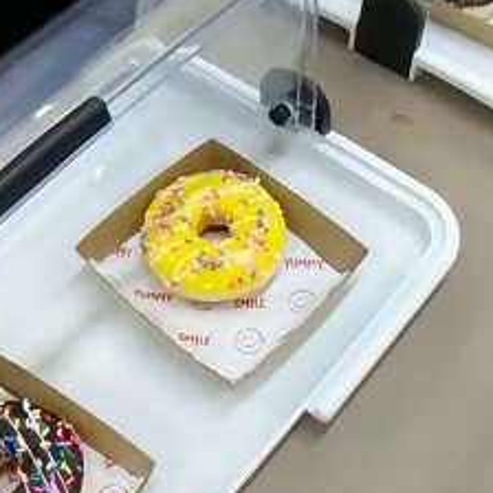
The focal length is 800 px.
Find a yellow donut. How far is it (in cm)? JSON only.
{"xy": [227, 265], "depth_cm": 49.1}
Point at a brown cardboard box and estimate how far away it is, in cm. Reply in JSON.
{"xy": [472, 23], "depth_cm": 62.8}
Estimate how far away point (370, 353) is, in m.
0.474
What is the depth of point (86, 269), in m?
0.527
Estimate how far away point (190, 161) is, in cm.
54.2
